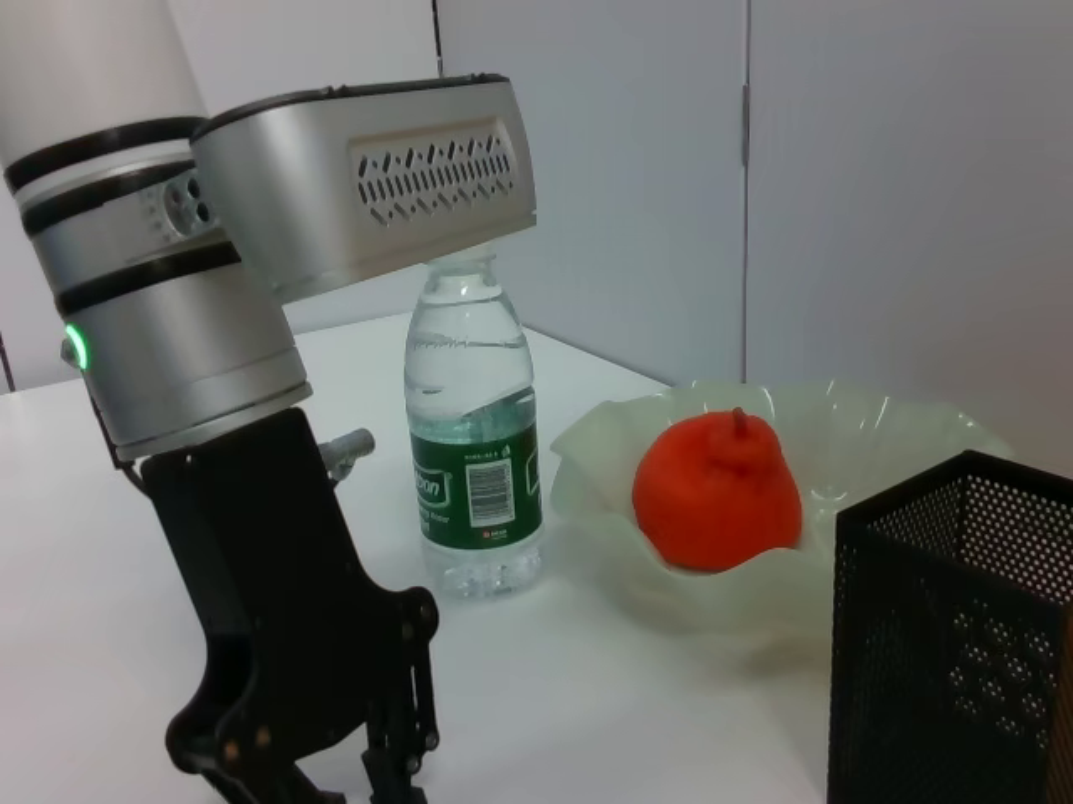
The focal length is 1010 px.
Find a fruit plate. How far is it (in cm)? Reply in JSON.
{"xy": [850, 439], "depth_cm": 55.2}
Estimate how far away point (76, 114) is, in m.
0.246
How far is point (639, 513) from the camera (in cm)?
50.6
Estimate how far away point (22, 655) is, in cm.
46.4
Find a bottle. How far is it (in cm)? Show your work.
Location: (471, 401)
Edge pixels: (410, 428), (533, 416)
Size in the image = sqrt((533 - 410)^2 + (428 - 416)^2) = 124 px
Actual size ≈ 5.7 cm
Depth = focal length * actual size / size in the image = 1010 * 5.7 / 124 = 46.4 cm
